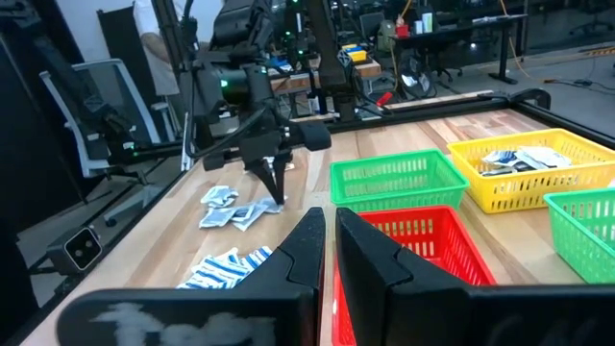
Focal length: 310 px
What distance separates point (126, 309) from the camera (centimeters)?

3.3 cm

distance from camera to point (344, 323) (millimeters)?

208 mm

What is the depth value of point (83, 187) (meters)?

2.696 m

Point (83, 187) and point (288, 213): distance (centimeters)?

295.4 cm

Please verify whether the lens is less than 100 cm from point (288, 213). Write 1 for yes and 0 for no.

1

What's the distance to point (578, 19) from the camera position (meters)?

4.659 m

